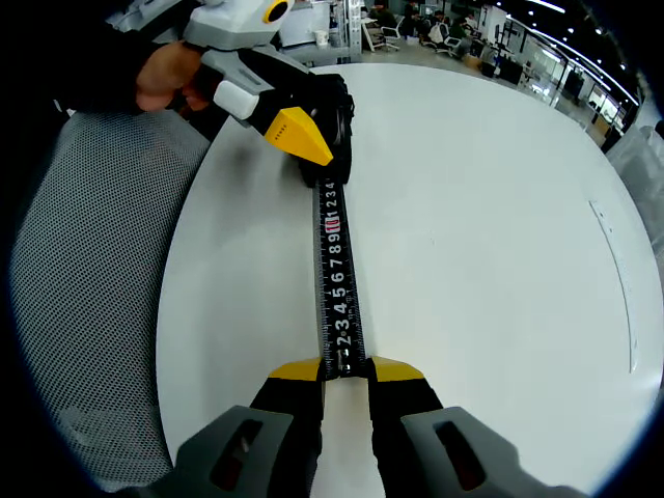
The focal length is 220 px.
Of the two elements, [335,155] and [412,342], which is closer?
[412,342]

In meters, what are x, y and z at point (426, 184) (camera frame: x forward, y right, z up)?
(0.183, 0.078, 0.064)

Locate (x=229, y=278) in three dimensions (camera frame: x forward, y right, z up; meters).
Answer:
(0.155, -0.086, -0.018)

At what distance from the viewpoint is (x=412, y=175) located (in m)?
0.188

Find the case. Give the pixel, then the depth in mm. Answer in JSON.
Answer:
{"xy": [329, 125], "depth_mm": 141}

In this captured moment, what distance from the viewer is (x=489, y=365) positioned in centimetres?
11.3

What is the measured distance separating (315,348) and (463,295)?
107mm

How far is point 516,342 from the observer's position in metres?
0.117

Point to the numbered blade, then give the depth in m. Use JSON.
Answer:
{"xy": [338, 280], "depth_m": 0.132}

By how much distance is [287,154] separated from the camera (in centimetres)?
21.4

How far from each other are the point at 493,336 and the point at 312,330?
128mm

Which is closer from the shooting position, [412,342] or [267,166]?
[412,342]

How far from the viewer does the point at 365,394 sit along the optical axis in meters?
0.114

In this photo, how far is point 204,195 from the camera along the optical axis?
0.652ft

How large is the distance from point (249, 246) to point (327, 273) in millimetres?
75

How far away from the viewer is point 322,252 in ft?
0.457

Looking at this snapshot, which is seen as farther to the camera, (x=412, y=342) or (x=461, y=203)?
(x=461, y=203)

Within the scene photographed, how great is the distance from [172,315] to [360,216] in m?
0.181

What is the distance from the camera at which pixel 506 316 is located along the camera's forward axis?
0.126 meters
